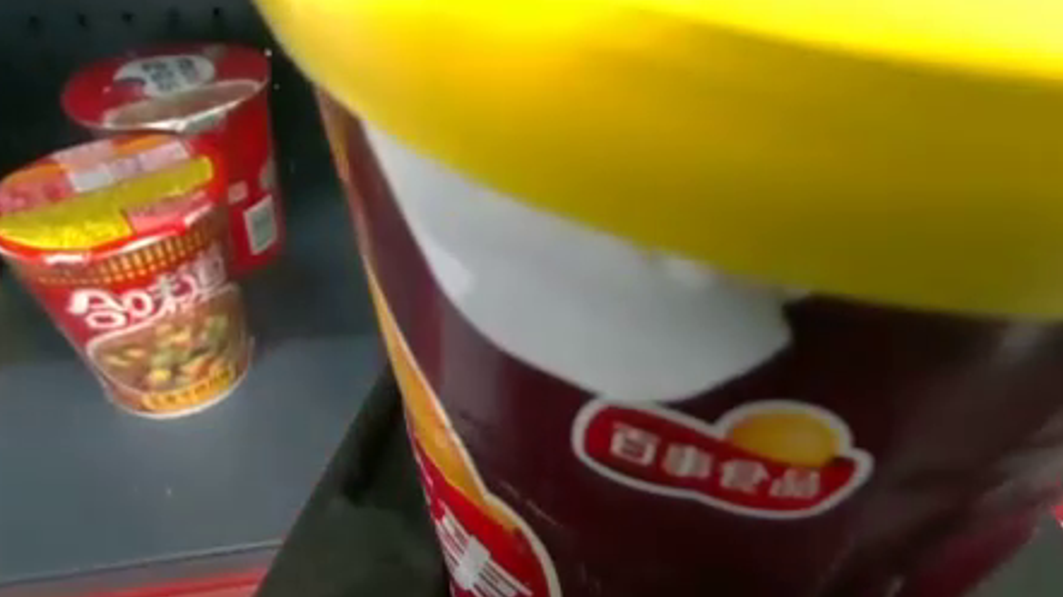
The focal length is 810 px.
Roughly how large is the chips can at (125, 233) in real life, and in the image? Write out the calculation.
Real size ≈ 12.2 cm
Edge pixels: (59, 152), (241, 376)
Apparent size = √((241 − 59)² + (376 − 152)²) = 289 px
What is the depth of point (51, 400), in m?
0.37
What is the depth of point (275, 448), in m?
0.36
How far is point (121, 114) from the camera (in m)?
0.38
